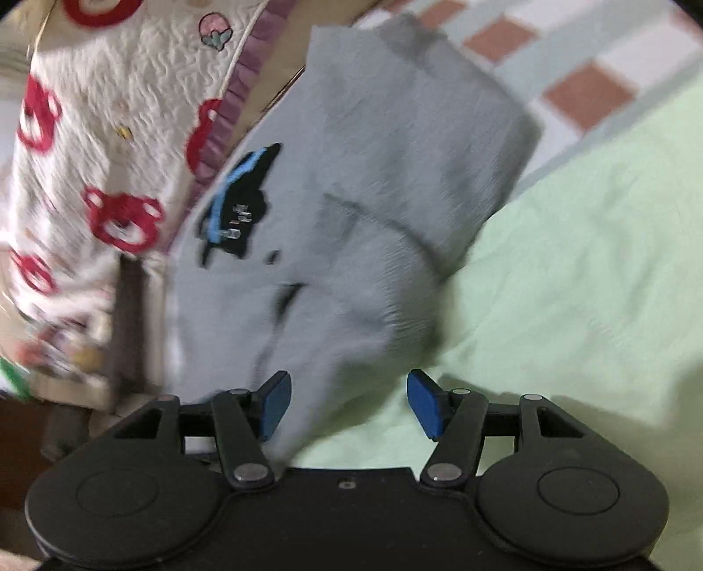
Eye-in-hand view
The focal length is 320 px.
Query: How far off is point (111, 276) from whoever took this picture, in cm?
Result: 89 cm
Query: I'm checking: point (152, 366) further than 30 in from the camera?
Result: no
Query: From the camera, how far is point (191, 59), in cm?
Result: 45 cm
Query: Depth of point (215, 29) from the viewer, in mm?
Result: 417 mm
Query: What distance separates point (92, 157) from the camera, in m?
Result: 0.56 m
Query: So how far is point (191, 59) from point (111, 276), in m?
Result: 0.75 m
